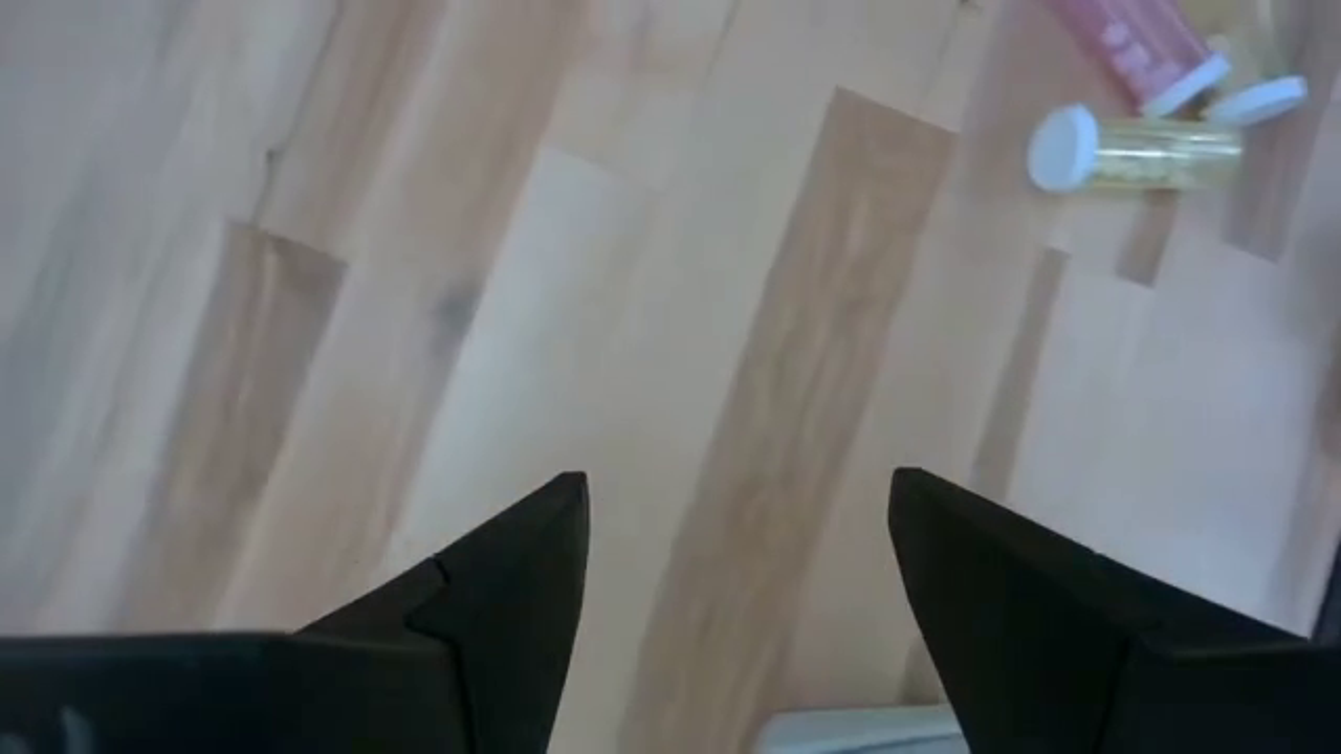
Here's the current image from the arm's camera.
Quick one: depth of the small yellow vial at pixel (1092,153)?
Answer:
Estimated at 22 cm.
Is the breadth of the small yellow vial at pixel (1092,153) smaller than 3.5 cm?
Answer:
Yep.
